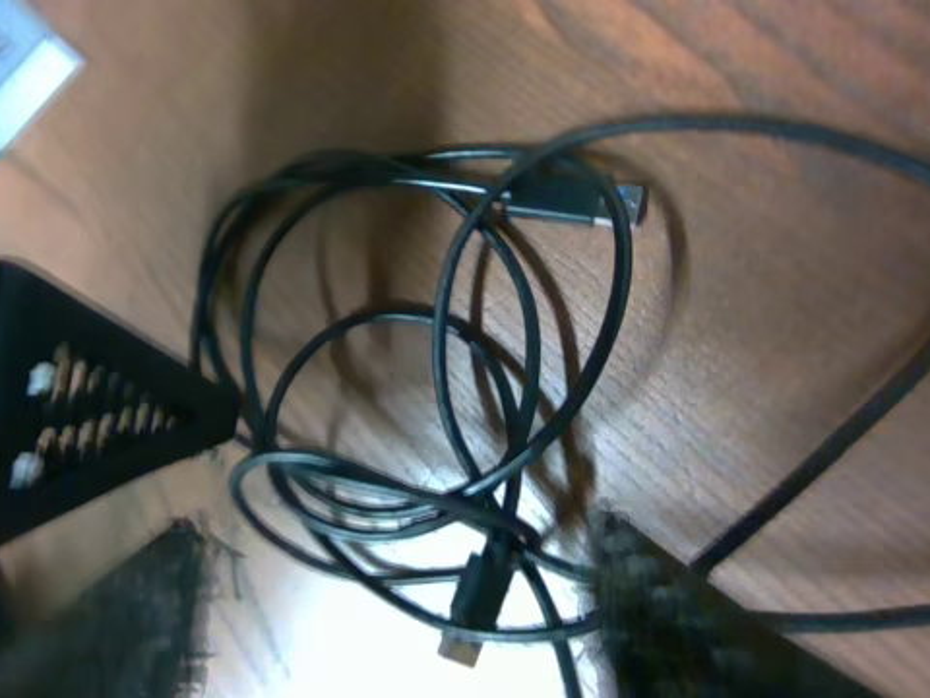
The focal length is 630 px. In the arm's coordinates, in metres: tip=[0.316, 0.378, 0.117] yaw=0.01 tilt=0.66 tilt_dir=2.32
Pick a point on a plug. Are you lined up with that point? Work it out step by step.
Plug: at (485, 582)
Where the gripper would land if lowered vertically: (560, 468)
Gap right in the picture ~ -0.013 m
Gap up in the picture ~ -0.028 m
Picture right, in the arm's axes = (cos(yaw), sin(yaw)) = (cos(0.01), sin(0.01)) = (1.000, 0.010)
Picture up, in the arm's axes = (-sin(yaw), cos(yaw)) = (-0.010, 1.000)
Move = gap right * picture right + gap up * picture up = -0.013 * (1.000, 0.010) + (-0.028) * (-0.010, 1.000) = (-0.013, -0.028) m
Target = tip + move = (0.316, 0.378) + (-0.013, -0.028) = (0.303, 0.350) m
Length of the move = sqrt((-0.013)**2 + (-0.028)**2) = 0.031 m
Lined up (within 0.02 m)? 0.031 >= 0.02, so no
